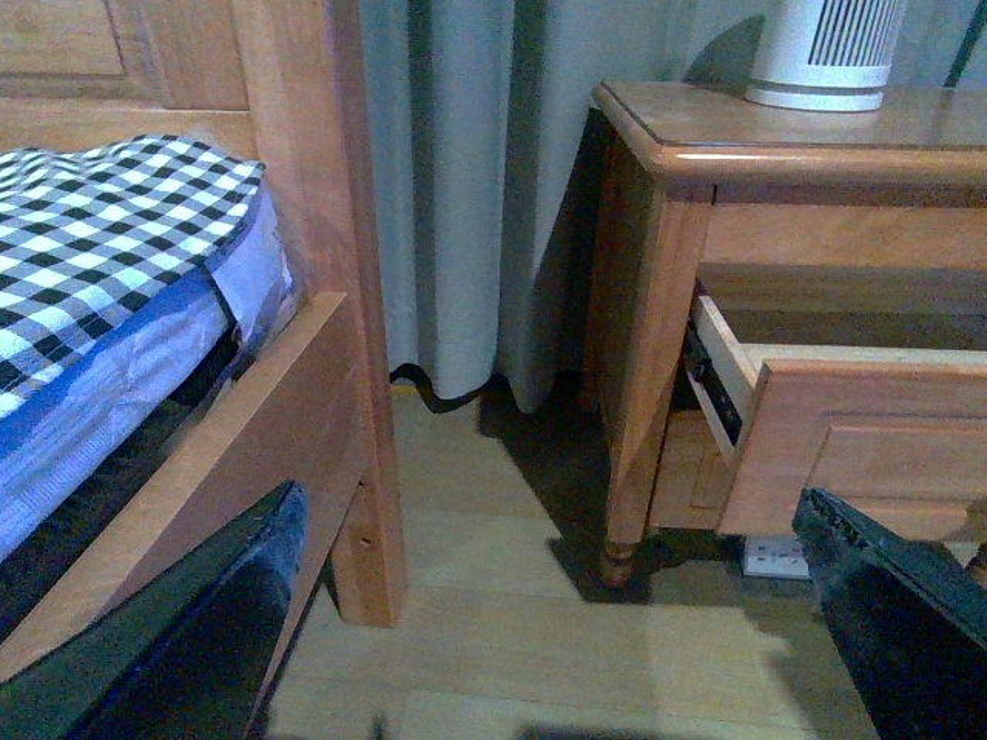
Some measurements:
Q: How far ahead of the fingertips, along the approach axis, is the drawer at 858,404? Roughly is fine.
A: 8 in.
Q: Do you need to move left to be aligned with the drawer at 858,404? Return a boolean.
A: False
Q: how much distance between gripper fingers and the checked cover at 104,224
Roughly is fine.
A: 11 in.
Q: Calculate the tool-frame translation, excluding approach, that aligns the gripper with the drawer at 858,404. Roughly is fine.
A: Right by 7 in; down by 4 in.
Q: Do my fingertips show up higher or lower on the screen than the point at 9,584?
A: Higher.
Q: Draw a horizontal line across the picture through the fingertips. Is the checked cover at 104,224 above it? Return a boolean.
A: True.
